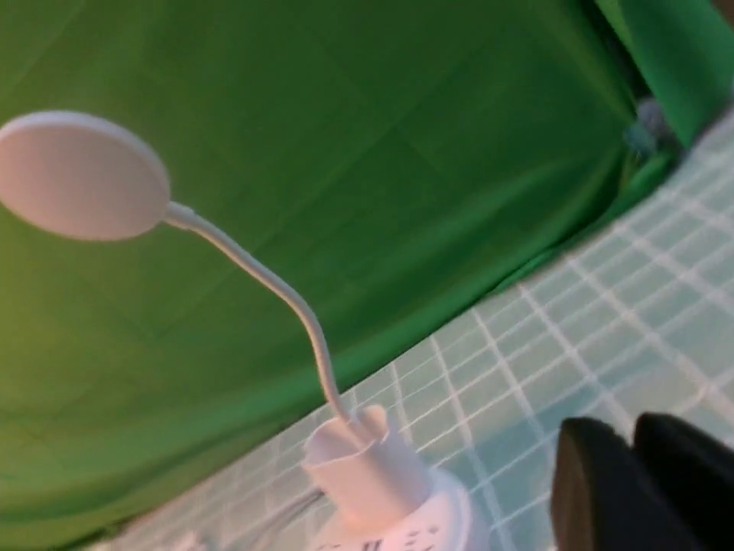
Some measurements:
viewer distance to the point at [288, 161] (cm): 63
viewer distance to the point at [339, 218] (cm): 65
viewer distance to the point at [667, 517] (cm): 9
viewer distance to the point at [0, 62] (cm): 58
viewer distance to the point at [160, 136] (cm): 61
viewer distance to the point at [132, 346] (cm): 69
